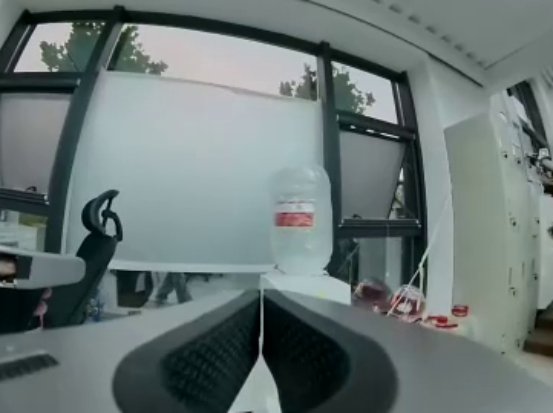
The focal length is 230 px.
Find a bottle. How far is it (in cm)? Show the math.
Location: (299, 190)
Endpoints: (273, 220), (331, 220)
Apparent span = 331 - 273 = 58 px
Physical span ≈ 23.3 cm
Depth = focal length · physical span / apparent span = 230 · 23.3 / 58 = 92.4 cm
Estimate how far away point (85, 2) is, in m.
1.294
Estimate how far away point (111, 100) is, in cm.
131.9
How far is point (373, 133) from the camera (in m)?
1.776
